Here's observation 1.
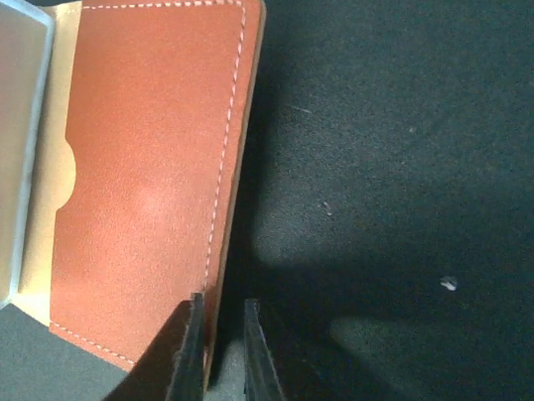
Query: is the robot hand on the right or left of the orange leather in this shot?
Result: right
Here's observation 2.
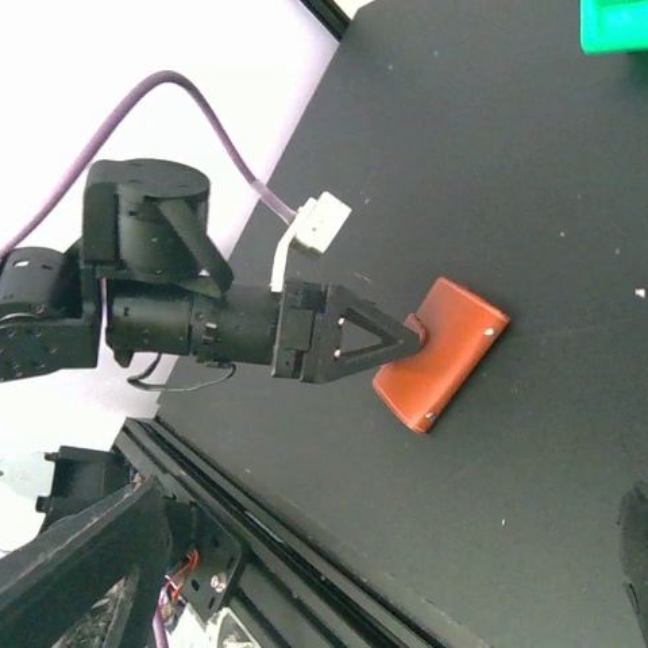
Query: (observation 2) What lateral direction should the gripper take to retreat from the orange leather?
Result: left
